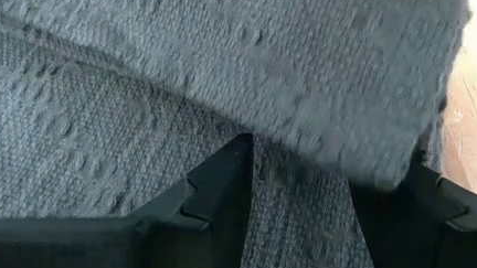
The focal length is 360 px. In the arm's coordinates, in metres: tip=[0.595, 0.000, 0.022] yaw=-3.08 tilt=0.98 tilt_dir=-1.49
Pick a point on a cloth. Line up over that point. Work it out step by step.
Cloth: at (122, 43)
Where the gripper would land: (304, 151)
Error right in the image ≈ -0.061 m
Error up in the image ≈ 0.036 m
Image right, in the arm's axes = (cos(yaw), sin(yaw)) = (cos(-3.08), sin(-3.08)) = (-0.998, -0.062)
Image up, in the arm's axes = (-sin(yaw), cos(yaw)) = (0.062, -0.998)
Move = error right · image right + error up · image up = -0.061 · (-0.998, -0.062) + 0.036 · (0.062, -0.998) = (0.063, -0.032) m
Target = tip + move = (0.595, 0.000) + (0.063, -0.032) = (0.658, -0.032) m
Distance to move = √(0.063² + (-0.032)²) = 0.071 m
Lined up before the move (within 0.02 m)? 0.071 ≥ 0.02, so no
